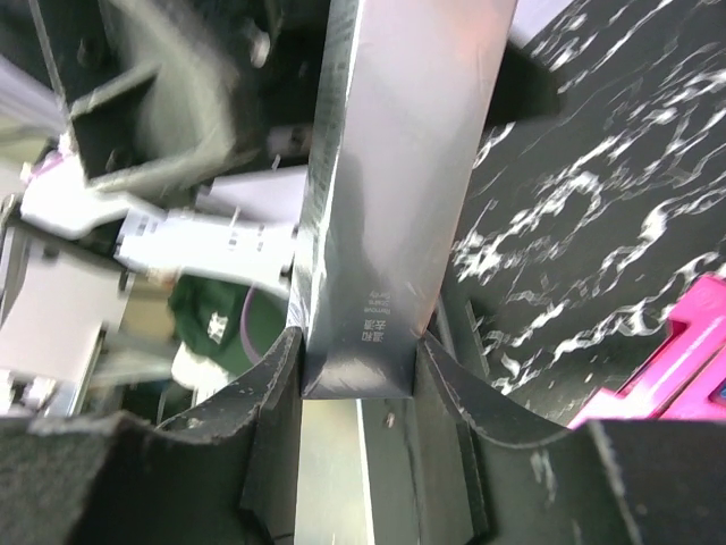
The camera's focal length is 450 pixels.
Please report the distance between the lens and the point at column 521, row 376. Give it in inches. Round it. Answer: 15
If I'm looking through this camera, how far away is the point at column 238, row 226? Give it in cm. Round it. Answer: 45
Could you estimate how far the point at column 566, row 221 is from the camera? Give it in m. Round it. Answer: 0.40
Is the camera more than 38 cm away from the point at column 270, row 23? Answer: No.
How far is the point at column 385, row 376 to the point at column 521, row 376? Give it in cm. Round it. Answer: 28
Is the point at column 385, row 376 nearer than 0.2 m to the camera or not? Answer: Yes.
